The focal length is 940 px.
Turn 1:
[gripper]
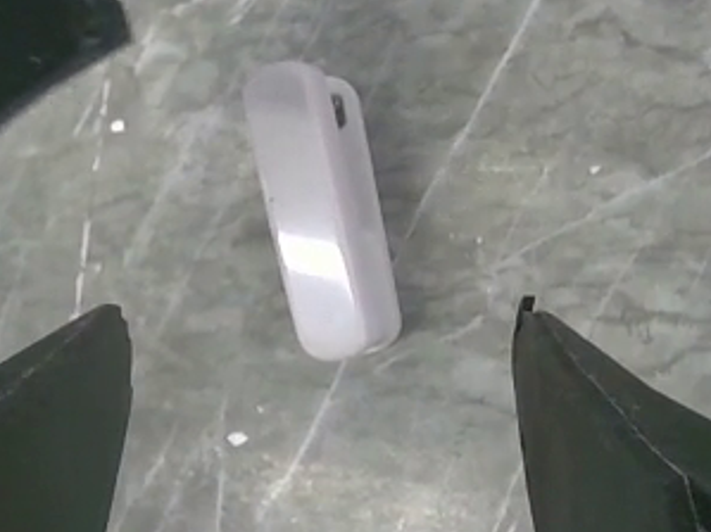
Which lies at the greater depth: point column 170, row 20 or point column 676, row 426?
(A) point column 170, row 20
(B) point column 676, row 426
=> A
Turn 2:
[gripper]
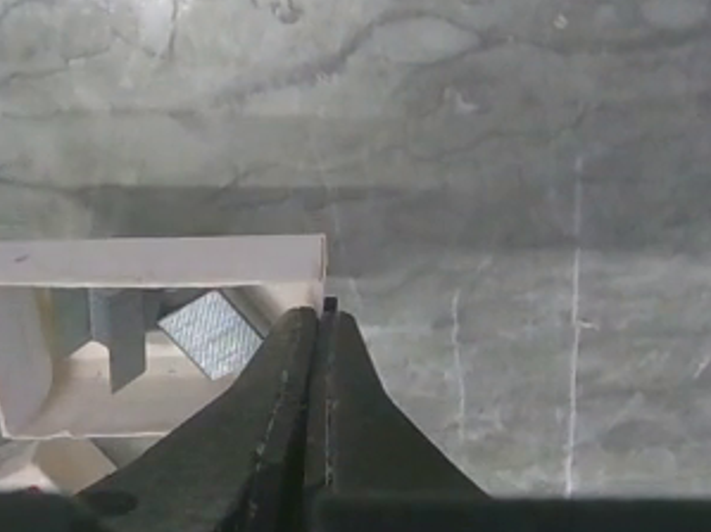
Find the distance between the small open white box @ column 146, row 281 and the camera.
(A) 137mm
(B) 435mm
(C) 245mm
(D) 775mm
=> A
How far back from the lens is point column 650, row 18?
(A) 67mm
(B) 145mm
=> B
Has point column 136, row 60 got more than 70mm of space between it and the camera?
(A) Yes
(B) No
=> A
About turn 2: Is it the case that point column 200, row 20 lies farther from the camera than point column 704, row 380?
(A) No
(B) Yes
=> A
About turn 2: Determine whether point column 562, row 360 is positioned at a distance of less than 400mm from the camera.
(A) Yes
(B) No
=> A
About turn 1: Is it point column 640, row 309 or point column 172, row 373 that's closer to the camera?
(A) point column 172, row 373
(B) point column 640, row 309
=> B
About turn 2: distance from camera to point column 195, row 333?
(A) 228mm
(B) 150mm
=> B
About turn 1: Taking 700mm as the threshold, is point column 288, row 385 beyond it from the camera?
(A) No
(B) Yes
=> A
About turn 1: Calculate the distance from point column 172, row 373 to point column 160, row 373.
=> 6mm
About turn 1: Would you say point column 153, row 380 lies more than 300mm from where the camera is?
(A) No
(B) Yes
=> B
